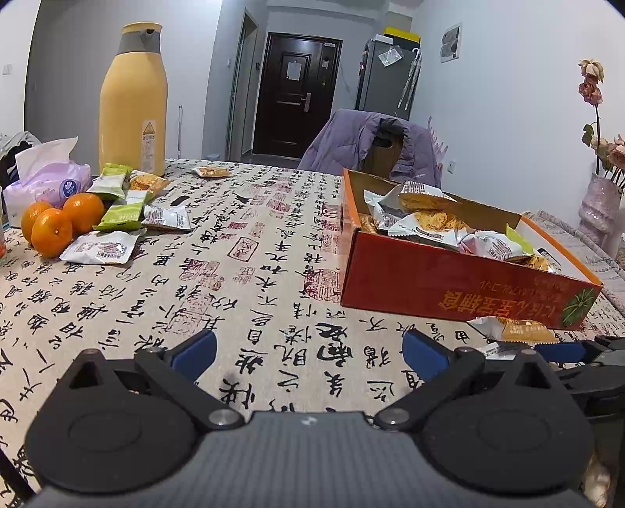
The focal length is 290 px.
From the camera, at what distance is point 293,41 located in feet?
11.792

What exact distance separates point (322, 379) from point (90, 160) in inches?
135.30

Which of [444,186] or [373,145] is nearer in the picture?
[373,145]

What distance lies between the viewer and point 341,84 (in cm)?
396.4

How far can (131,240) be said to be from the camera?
0.260m

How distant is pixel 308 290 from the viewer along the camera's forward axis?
0.835 ft

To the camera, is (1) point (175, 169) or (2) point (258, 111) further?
(2) point (258, 111)

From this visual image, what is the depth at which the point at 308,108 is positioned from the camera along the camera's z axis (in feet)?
13.663

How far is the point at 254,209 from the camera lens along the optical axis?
39.9 centimetres

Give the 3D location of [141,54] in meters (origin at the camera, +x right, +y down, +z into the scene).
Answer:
(-0.288, -0.352, 0.344)

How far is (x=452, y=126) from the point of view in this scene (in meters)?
1.762

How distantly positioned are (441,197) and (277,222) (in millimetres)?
211

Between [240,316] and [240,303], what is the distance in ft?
0.052

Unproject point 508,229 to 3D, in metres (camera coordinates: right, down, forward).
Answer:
(0.319, -0.049, 0.390)

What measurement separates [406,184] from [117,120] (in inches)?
18.30

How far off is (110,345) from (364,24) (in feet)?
16.297

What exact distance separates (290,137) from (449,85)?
302.0 cm

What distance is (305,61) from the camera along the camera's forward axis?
3774 millimetres

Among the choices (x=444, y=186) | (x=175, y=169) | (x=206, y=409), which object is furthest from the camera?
(x=444, y=186)

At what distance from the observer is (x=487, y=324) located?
22.1cm

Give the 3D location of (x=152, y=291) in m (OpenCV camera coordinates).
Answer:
(-0.131, 0.026, 0.217)

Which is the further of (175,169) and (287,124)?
(287,124)

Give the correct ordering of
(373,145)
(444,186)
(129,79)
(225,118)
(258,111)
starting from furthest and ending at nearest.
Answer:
(258,111) > (225,118) > (444,186) > (373,145) > (129,79)
